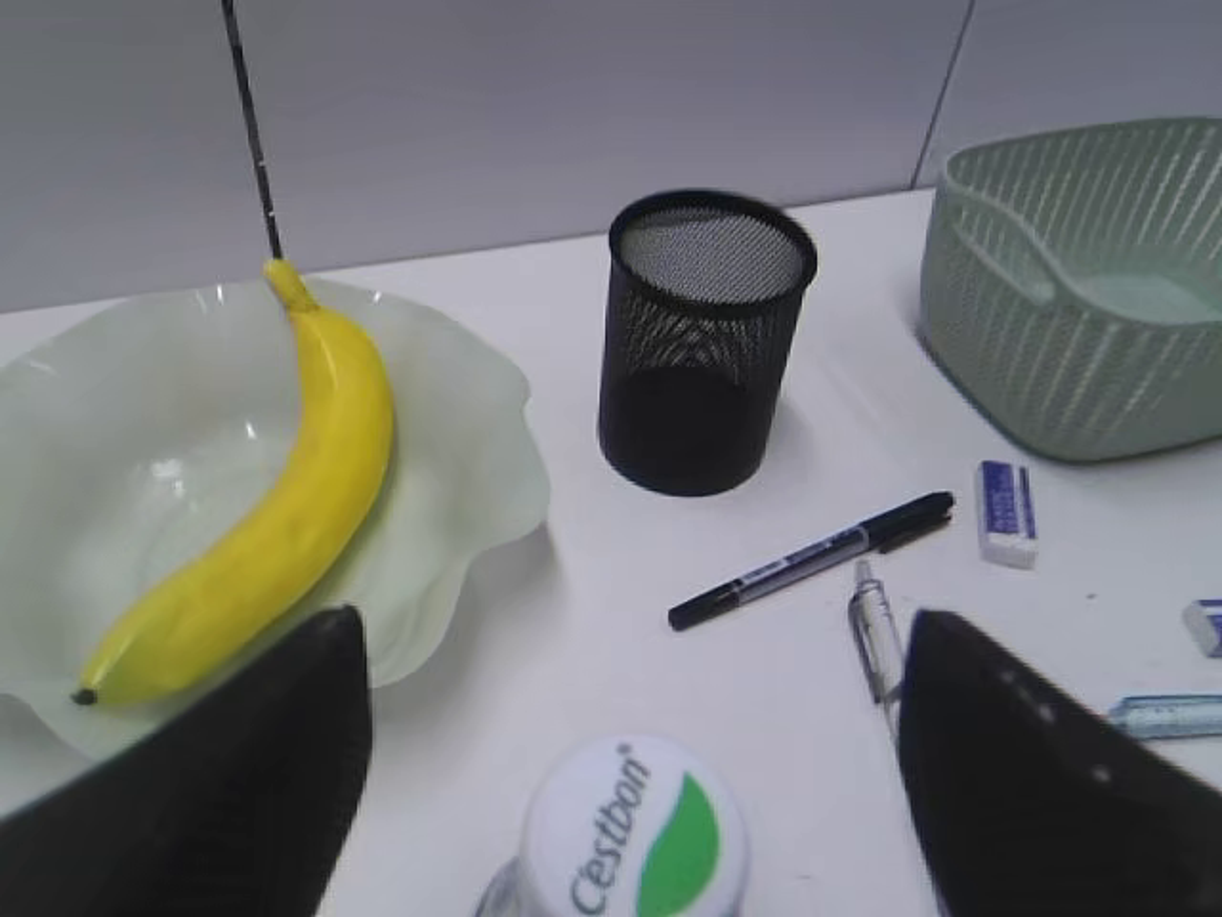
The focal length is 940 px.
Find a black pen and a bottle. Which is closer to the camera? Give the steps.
Black pen: at (898, 526), depth ≈ 39.6 cm
Bottle: at (634, 831), depth ≈ 13.0 cm
Comparison: 13.0 < 39.6
Answer: bottle
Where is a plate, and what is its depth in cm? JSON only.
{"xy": [149, 419], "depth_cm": 39.0}
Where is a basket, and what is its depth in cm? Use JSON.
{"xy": [1024, 243], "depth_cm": 39.0}
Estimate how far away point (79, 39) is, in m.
0.403
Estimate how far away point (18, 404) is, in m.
0.353
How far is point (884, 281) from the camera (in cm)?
53.9
